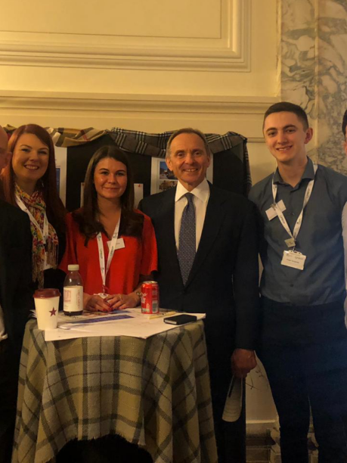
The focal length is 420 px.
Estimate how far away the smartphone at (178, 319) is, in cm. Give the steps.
Edges: (163, 322), (197, 317)
Real size across the view ≈ 13.9 cm
Apparent size = √((197 - 163)² + (322 - 317)²) = 34 px
Depth = focal length · real size / apparent size = 420 · 13.9 / 34 = 171.7 cm
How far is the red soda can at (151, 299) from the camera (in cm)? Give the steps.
Edges: (149, 280), (149, 314)
Real size across the view ≈ 14.9 cm
Apparent size = 314 - 280 = 34 px
Depth = focal length · real size / apparent size = 420 · 14.9 / 34 = 184.1 cm
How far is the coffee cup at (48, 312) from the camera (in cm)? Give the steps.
Edges: (46, 288), (46, 330)
Real size across the view ≈ 16.3 cm
Apparent size = 330 - 288 = 42 px
Depth = focal length · real size / apparent size = 420 · 16.3 / 42 = 163.0 cm
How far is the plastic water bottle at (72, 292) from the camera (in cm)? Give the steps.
Edges: (73, 264), (73, 315)
Real size across the view ≈ 22.1 cm
Apparent size = 315 - 264 = 51 px
Depth = focal length · real size / apparent size = 420 · 22.1 / 51 = 182.0 cm
